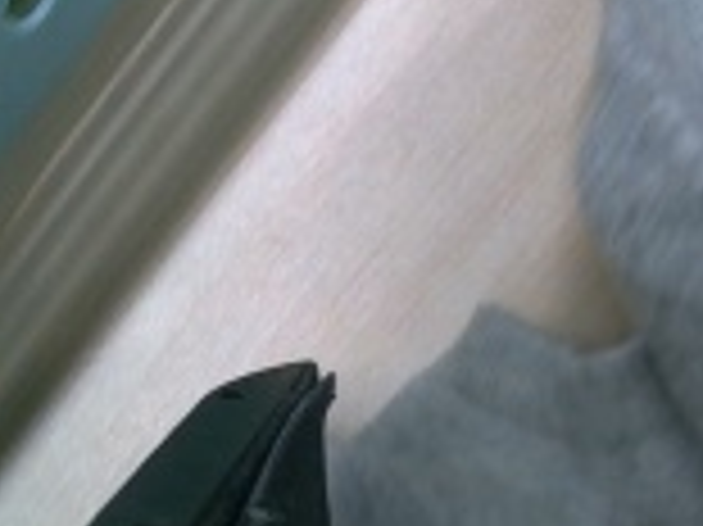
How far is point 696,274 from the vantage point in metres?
0.138

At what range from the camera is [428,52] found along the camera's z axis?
162 mm

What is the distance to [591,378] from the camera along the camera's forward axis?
14.7 cm

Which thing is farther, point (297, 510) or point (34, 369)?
point (34, 369)

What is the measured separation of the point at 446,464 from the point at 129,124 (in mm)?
72

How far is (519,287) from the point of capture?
15.5 cm

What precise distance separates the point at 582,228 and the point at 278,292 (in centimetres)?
4.9

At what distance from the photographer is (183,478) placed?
0.262 feet

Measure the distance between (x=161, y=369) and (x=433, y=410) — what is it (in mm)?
42

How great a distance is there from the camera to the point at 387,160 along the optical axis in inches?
6.29

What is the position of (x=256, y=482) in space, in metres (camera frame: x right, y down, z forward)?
(-0.008, 0.018, 0.083)

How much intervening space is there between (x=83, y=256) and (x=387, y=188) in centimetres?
4.7

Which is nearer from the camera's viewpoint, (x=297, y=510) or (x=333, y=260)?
(x=297, y=510)

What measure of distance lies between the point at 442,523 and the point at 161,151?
0.236 ft

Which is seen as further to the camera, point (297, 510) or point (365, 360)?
point (365, 360)

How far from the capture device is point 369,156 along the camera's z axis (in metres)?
0.160

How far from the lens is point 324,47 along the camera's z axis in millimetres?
163

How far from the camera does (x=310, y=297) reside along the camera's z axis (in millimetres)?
157

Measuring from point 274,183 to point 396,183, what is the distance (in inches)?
0.75

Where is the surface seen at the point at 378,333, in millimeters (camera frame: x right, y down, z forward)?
(5, 11, 156)

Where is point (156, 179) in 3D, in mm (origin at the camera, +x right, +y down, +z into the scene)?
(-29, -12, 161)
